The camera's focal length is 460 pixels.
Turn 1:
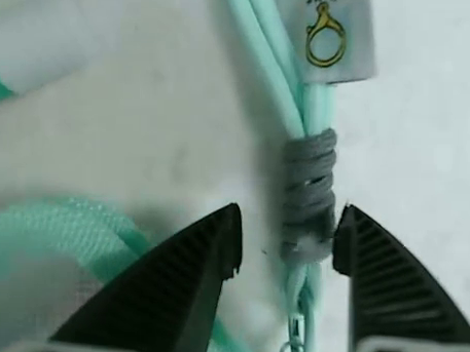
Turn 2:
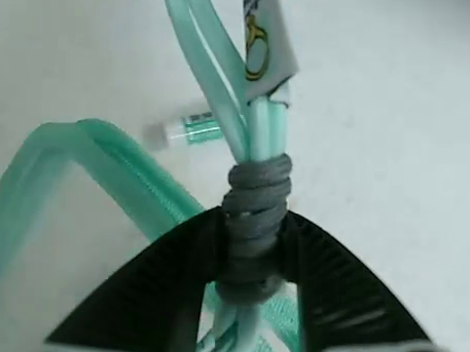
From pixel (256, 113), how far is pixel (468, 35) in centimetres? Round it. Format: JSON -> {"estimate_cm": 33}
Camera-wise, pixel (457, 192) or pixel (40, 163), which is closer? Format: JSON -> {"estimate": "pixel (40, 163)"}
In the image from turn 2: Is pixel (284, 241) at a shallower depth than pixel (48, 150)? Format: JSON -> {"estimate": true}
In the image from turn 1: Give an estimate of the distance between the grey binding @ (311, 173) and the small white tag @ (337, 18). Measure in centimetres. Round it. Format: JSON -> {"estimate_cm": 5}
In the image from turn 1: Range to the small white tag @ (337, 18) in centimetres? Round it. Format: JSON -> {"estimate_cm": 13}
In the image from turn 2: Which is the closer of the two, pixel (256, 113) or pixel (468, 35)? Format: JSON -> {"estimate": "pixel (256, 113)"}
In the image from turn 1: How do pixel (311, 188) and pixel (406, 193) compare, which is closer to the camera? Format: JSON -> {"estimate": "pixel (311, 188)"}
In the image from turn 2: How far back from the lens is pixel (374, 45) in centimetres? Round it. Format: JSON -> {"estimate_cm": 36}
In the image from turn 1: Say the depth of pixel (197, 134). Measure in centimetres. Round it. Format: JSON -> {"estimate_cm": 15}
